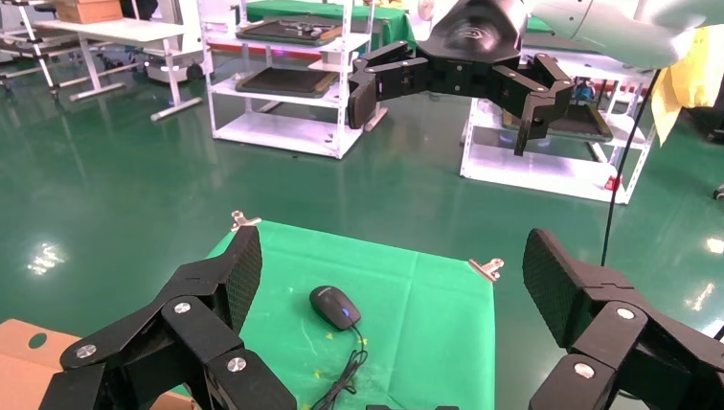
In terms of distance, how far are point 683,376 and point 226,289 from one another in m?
0.116

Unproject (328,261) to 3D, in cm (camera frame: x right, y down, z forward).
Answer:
(-6.8, 11.5, 83.8)

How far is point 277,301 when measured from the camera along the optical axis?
74.5 cm

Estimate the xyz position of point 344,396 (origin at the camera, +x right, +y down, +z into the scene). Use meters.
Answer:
(-0.026, 0.278, 0.597)

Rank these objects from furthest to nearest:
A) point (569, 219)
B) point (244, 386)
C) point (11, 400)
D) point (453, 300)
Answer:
point (569, 219) → point (453, 300) → point (11, 400) → point (244, 386)

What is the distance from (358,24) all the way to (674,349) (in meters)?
2.864

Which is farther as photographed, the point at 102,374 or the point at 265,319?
the point at 265,319

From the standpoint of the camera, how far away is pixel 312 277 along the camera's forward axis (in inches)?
31.57

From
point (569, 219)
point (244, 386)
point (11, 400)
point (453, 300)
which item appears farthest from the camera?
point (569, 219)

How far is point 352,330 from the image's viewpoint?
0.698 m

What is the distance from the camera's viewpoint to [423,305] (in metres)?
0.751

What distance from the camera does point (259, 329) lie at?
69.2 cm

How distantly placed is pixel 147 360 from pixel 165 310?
0.012 m

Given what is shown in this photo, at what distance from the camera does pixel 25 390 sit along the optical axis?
1.900 ft

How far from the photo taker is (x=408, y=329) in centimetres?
70.3

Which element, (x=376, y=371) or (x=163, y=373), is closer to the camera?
(x=163, y=373)

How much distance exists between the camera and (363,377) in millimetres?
622

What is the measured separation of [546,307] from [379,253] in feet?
2.407

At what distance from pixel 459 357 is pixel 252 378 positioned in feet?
2.099

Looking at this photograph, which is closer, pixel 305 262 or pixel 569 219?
pixel 305 262

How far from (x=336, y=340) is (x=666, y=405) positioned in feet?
2.036

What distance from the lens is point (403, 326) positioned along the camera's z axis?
708 mm

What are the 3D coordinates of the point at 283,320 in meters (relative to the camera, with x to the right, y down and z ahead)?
(-0.133, 0.198, 0.709)
